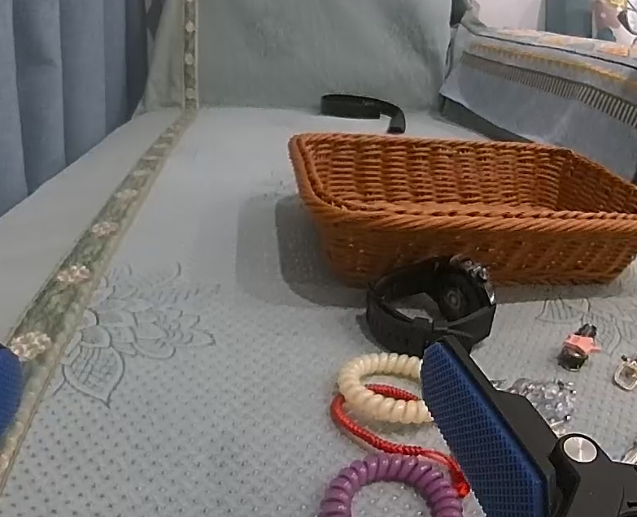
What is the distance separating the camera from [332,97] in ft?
3.67

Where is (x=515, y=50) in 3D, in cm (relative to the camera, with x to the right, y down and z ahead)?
(42.8, -41.2, 92.4)

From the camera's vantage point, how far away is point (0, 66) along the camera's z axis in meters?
0.50

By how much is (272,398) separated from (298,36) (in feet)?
3.57

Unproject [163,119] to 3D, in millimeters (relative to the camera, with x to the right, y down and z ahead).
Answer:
(-312, -283, 954)

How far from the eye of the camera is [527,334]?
28.1 cm

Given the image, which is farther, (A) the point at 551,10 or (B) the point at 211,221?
(A) the point at 551,10

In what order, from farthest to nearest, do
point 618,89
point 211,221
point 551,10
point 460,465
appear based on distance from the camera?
point 551,10, point 618,89, point 211,221, point 460,465

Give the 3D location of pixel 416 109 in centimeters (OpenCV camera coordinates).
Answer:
(25.5, -36.4, 120.0)

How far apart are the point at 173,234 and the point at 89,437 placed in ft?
0.71

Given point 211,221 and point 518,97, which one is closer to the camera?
point 211,221

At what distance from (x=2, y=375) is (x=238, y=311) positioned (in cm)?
19.9

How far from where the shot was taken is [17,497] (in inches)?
5.99

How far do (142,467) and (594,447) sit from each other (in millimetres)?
165

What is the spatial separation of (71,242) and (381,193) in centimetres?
26.8

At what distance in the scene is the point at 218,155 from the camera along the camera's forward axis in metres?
0.63

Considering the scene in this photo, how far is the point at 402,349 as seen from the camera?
0.855 feet

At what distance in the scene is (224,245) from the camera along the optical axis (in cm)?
37.2

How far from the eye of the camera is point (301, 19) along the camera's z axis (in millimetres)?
1124

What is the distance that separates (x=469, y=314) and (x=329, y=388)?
93mm

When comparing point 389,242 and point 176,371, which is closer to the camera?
point 176,371

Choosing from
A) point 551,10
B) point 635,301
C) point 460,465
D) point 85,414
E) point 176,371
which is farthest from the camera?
point 551,10

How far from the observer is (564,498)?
67 millimetres
